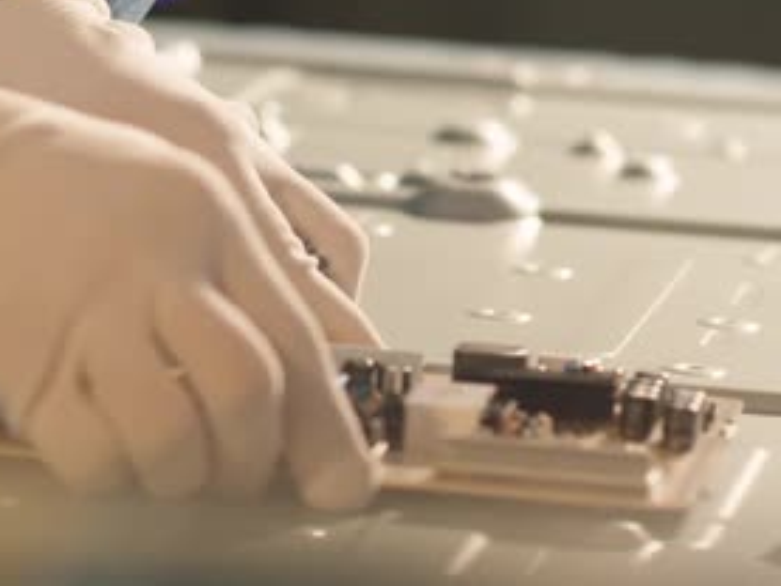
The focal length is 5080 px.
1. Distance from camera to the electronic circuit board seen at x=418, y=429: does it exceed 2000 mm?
No
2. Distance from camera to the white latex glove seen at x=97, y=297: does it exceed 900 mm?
Yes
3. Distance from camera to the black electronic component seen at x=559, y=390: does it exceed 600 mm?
Yes
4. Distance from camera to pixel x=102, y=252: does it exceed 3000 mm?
No
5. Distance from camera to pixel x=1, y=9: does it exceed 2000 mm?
No
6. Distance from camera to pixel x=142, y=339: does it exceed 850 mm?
Yes
